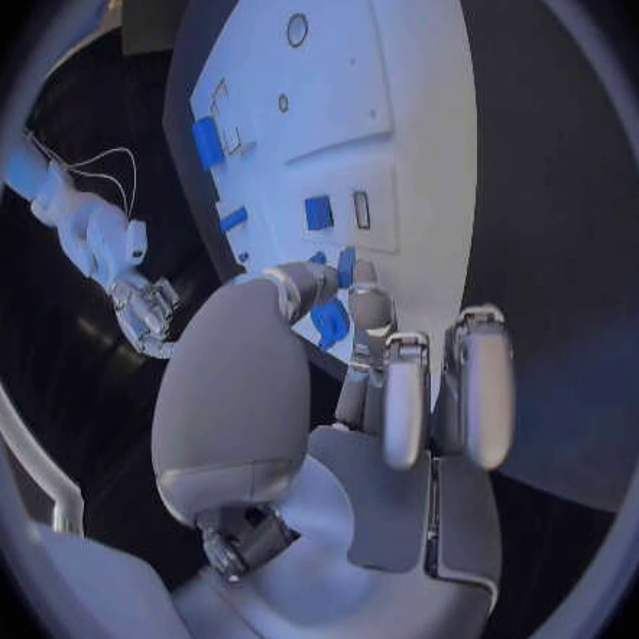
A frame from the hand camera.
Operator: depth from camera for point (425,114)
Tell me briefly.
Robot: It's about 7.8 cm away.
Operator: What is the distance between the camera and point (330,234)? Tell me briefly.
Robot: Roughly 17.2 cm from the viewpoint.
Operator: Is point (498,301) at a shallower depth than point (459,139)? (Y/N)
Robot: N
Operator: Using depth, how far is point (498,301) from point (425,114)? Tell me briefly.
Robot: It comes to 11.2 cm.
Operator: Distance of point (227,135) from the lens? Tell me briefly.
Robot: 17.6 cm from the camera.
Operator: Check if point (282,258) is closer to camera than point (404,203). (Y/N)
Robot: N
